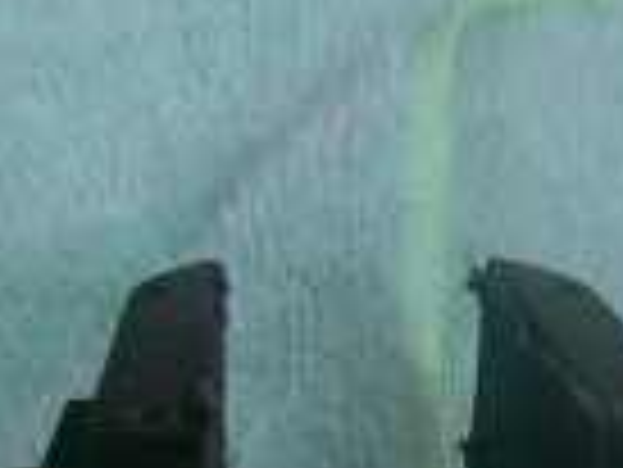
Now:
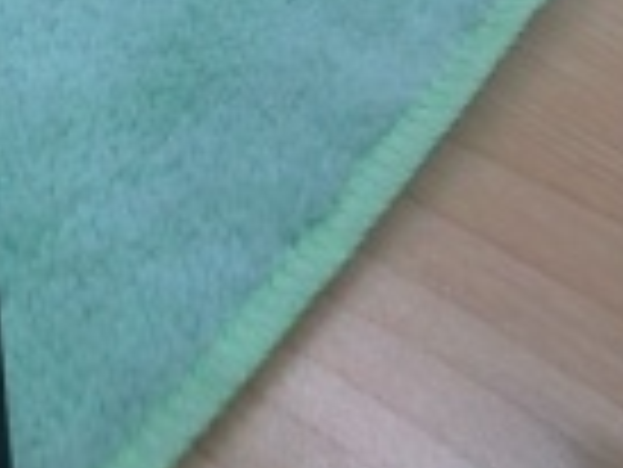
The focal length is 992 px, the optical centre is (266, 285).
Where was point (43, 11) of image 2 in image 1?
out of view
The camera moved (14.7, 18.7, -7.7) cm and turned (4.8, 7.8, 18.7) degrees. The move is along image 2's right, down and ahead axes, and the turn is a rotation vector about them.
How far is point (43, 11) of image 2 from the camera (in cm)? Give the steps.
In image 1: out of view, so can't triangulate
Estimated depth: about 15.4 cm
